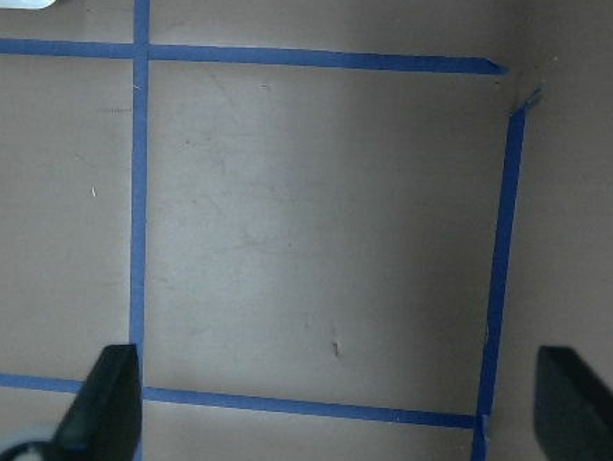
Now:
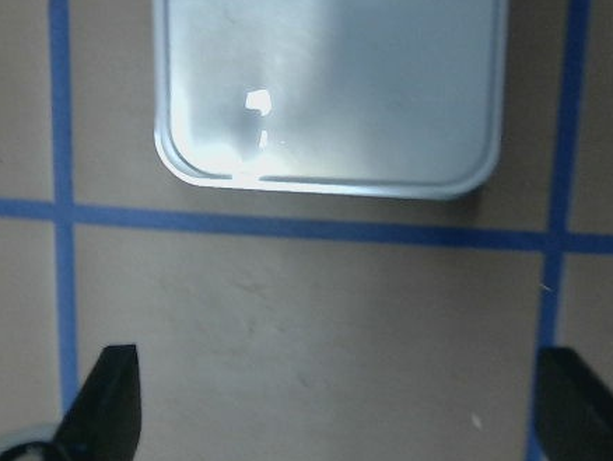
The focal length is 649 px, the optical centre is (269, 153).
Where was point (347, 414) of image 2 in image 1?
[3, 188]
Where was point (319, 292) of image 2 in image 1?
out of view
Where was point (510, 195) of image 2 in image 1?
[103, 15]
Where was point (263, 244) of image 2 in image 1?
out of view
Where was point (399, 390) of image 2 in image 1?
[38, 169]
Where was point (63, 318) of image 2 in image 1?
out of view
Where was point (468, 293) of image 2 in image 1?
[81, 92]
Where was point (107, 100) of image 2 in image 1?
out of view
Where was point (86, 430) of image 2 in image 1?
on the gripper
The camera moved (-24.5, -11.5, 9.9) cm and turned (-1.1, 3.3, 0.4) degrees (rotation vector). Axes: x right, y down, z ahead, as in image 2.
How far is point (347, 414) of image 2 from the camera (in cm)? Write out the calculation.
Same point in image 1: (3, 188)
Lens distortion: small
With the camera's turn undone = (3, 188) rotated by (1.1, -3.3, -0.4) degrees = (-41, 178)
Disparity in x = -41 - 347 = -388 px
Pixels from centre = -41 - 269 = -310 px
Depth = (focal length × move right - pixels from centre × move ahead) / disparity = (649 × (-24.5) - (-310) × 9.9) / (-388) = (-15900.5 - (-3069)) / (-388) = -12831.5 / (-388) = 33.1 cm
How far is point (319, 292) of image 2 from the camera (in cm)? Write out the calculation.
Same point in image 1: out of view, so can't triangulate
Estimated depth ≈ 31.9 cm
